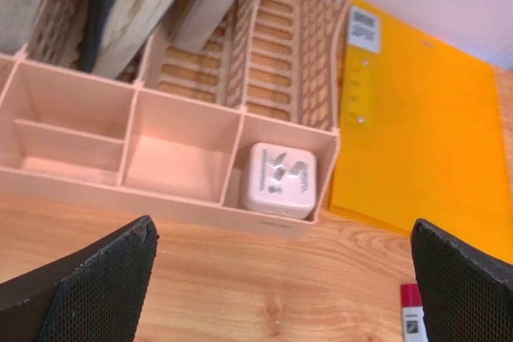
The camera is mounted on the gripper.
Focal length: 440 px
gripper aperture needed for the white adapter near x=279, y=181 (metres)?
A grasp on the white adapter near x=279, y=181 requires a jaw opening of about 0.059 metres.
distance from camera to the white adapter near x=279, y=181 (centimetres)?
The camera is separated from the white adapter near x=279, y=181 by 35.7 centimetres.
